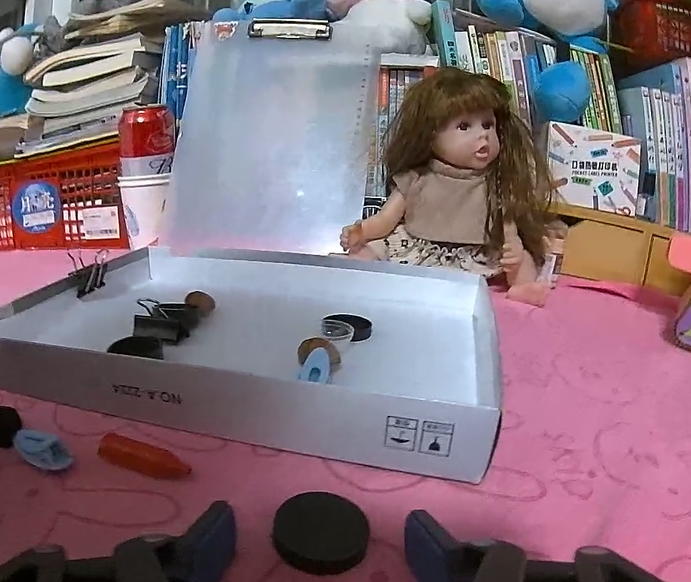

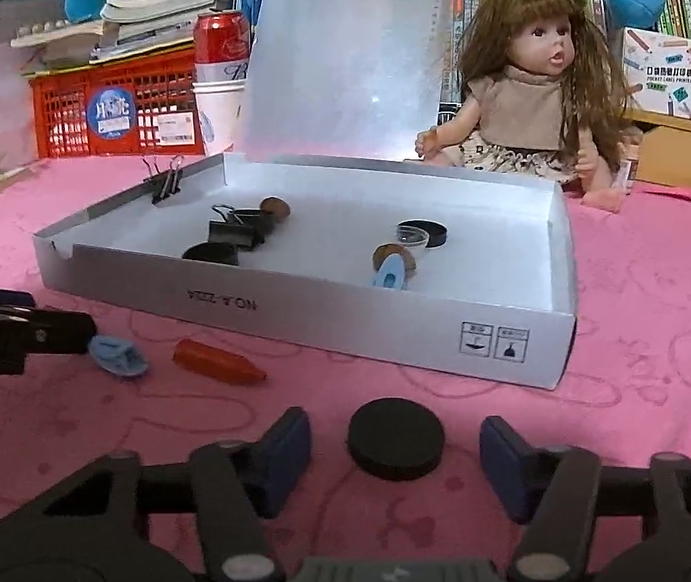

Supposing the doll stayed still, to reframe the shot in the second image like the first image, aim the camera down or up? up
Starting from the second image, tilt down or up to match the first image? up
